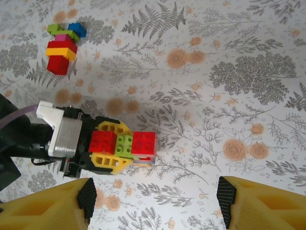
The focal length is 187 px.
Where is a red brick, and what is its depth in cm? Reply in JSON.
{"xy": [103, 142], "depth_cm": 26.8}
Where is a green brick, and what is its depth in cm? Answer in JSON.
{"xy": [125, 145], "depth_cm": 28.0}
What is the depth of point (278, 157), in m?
0.32
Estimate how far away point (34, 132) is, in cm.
27.8
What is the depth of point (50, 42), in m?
0.46
